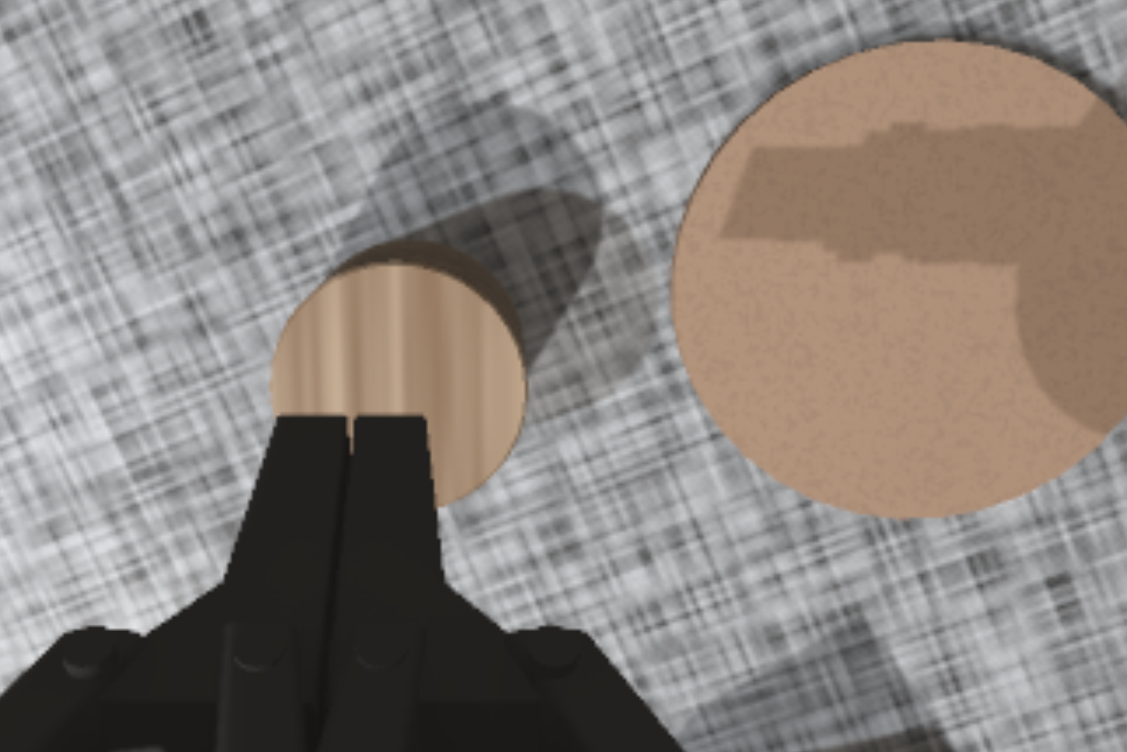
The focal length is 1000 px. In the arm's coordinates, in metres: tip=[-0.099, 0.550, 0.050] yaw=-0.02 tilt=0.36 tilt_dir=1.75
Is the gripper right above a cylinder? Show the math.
Cylinder: at (411, 355)
Where the gripper would land: (396, 362)
Offset right in the image ≈ 0.003 m
Offset up in the image ≈ 0.001 m
Image right, in the arm's axes = (cos(yaw), sin(yaw)) = (cos(-0.02), sin(-0.02)) = (1.000, -0.020)
Image up, in the arm's axes = (-sin(yaw), cos(yaw)) = (0.020, 1.000)
Move = offset right · image right + offset up · image up = 0.003 · (1.000, -0.020) + 0.001 · (0.020, 1.000) = (0.003, 0.001) m
Goal = tip + move = (-0.099, 0.550) + (0.003, 0.001) = (-0.096, 0.551) m
Length of the move = √(0.003² + 0.001²) = 0.003 m
Lined up (within 0.02 m)? 0.003 < 0.02, so yes
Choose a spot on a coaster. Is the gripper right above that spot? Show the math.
Coaster: at (925, 278)
Where the gripper would land: (396, 362)
Offset right in the image ≈ 0.100 m
Offset up in the image ≈ 0.012 m
Image right, in the arm's axes = (cos(yaw), sin(yaw)) = (cos(-0.02), sin(-0.02)) = (1.000, -0.020)
Image up, in the arm's axes = (-sin(yaw), cos(yaw)) = (0.020, 1.000)
Move = offset right · image right + offset up · image up = 0.100 · (1.000, -0.020) + 0.012 · (0.020, 1.000) = (0.100, 0.010) m
Goal = tip + move = (-0.099, 0.550) + (0.100, 0.010) = (0.001, 0.560) m
Length of the move = √(0.100² + 0.010²) = 0.100 m
Lined up (within 0.02 m)? 0.100 ≥ 0.02, so no
